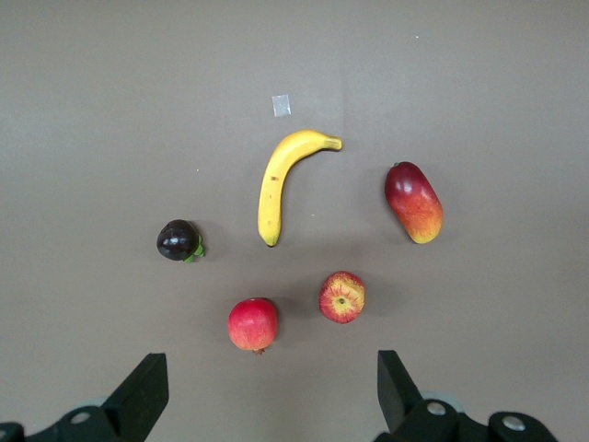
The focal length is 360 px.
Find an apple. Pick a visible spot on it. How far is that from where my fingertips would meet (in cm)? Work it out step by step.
Where the fingertips would meet: pixel (274, 359), depth ~ 16.4 cm
Apple: pixel (342, 289), depth ~ 50.6 cm
Ahead = object depth - fingertip depth = 50.6 - 16.4 = 34.2 cm
Right of the fingertips ~ 7.5 cm
Down from the fingertips ~ 2.9 cm
Distance = sqrt(ahead**2 + right**2 + down**2) = sqrt(34.2**2 + 7.5**2 + 2.9**2) = 35.1 cm
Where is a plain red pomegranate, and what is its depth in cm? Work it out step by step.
Position in the image: (252, 322)
Edge pixels: (252, 298), (252, 350)
Apparent size = 350 - 298 = 52 px
Actual size ~ 7.6 cm
Distance from the camera = focal length * actual size / apparent size = 360 * 7.6 / 52 = 52.6 cm
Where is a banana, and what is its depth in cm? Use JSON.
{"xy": [301, 143], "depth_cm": 50.6}
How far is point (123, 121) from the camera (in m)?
0.550
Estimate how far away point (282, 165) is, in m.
0.510
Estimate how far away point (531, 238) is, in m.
0.536
